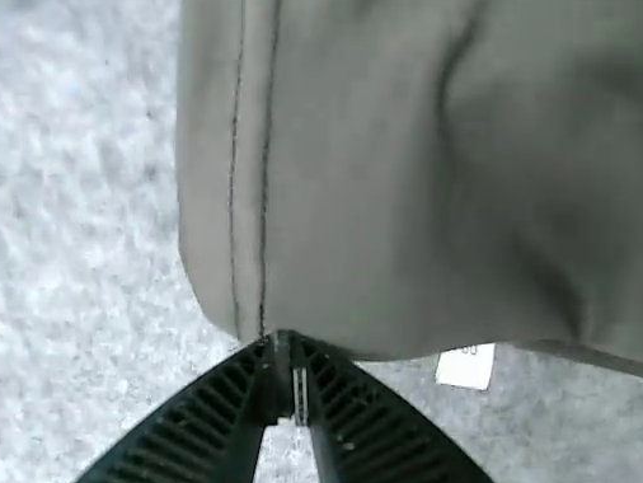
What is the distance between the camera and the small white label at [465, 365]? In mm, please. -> 164 mm
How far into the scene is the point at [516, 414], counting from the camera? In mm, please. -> 173 mm
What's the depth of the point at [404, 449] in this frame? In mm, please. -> 90 mm
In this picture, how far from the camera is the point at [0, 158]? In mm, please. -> 134 mm
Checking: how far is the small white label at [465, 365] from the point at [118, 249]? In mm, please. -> 100 mm
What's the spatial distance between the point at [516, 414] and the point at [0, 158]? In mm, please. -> 155 mm
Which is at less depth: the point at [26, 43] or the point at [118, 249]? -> the point at [26, 43]
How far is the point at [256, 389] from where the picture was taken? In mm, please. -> 111 mm
